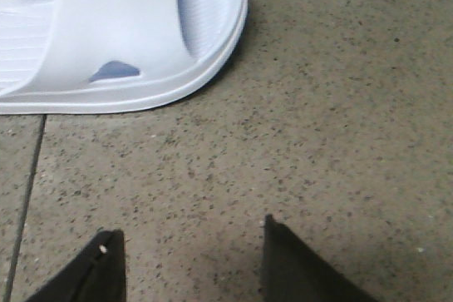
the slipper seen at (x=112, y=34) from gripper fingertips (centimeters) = 16.5
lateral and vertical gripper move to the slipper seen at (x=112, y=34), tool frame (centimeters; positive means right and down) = [-4.6, -4.7]
